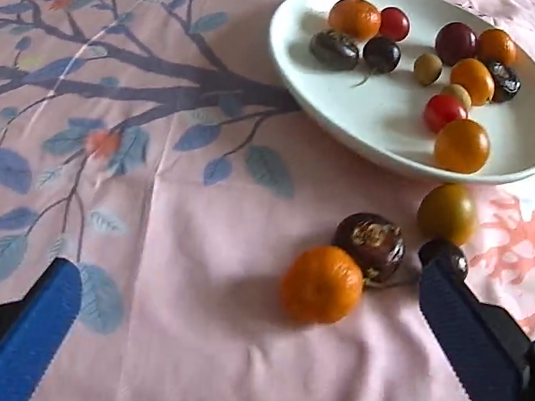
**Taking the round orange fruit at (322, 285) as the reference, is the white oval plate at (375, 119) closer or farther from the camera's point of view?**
farther

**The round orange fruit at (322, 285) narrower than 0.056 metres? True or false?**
true

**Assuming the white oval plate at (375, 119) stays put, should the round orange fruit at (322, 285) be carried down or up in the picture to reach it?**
up

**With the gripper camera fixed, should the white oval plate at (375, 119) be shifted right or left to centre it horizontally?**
left

